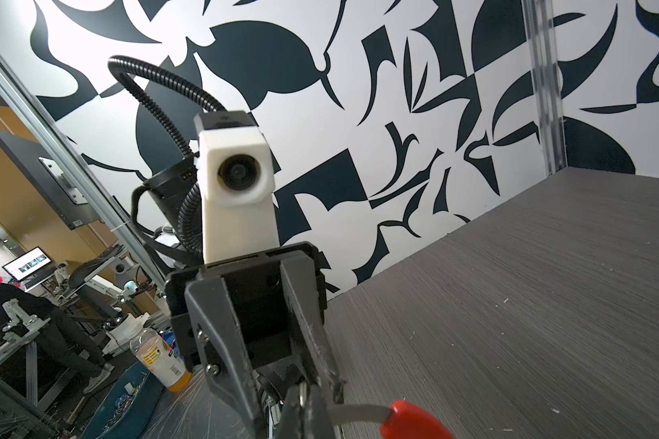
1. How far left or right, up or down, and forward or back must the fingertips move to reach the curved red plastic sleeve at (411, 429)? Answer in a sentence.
Relative to the jaws and in their own frame, the curved red plastic sleeve at (411, 429) is 1.7 in right, 0.8 in down and 0.1 in forward.
